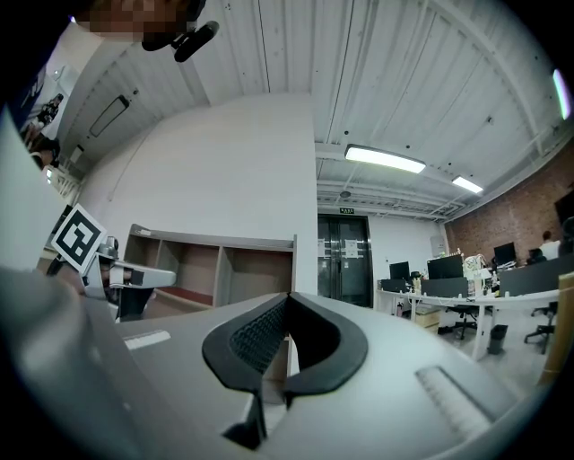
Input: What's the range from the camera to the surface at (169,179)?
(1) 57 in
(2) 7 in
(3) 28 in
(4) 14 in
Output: (3)
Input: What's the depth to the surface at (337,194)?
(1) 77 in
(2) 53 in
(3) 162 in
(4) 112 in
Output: (4)
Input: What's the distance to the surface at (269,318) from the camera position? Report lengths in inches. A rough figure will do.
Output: 3 in
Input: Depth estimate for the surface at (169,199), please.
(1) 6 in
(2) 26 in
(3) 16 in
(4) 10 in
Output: (2)
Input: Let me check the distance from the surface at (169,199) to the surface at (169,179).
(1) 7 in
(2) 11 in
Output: (1)
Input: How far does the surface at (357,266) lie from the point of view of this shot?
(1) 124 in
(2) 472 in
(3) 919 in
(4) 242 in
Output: (1)
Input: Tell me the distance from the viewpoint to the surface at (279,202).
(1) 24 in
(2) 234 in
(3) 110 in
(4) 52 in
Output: (1)
